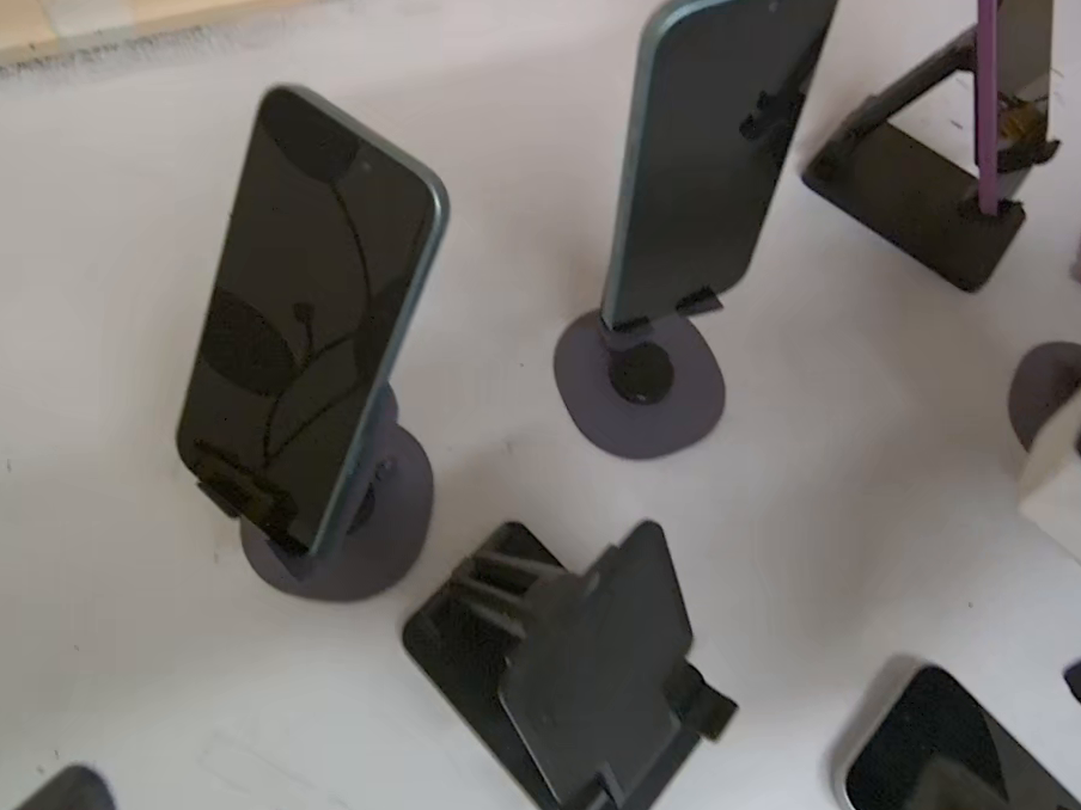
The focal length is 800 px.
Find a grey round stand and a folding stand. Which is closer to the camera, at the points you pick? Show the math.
Grey round stand: at (642, 385), depth: about 39.4 cm
Folding stand: at (873, 171), depth: about 46.9 cm
Depths: 39.4 < 46.9
Closer to the camera: grey round stand
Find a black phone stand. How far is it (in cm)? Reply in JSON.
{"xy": [555, 654], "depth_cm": 22.8}
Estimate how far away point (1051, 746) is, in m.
0.335
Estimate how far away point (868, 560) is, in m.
0.367
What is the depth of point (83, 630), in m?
0.327
